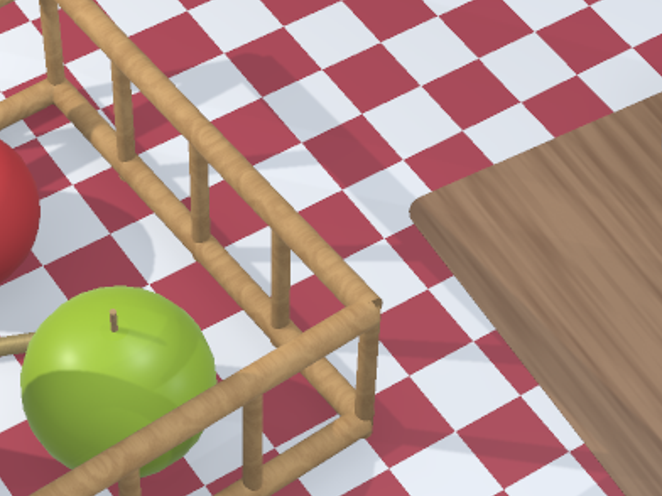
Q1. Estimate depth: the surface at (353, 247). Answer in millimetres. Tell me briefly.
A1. 864 millimetres, roughly.

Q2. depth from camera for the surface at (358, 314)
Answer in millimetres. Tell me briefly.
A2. The camera is 743 millimetres from the surface at (358, 314).

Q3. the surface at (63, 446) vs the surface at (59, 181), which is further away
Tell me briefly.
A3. The surface at (59, 181) is further.

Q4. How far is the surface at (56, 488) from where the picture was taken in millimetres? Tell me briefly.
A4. Looks like 696 millimetres.

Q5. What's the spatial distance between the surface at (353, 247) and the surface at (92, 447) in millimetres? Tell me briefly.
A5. The distance is about 160 millimetres.

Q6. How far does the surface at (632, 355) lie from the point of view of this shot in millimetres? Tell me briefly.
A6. It's 833 millimetres away.

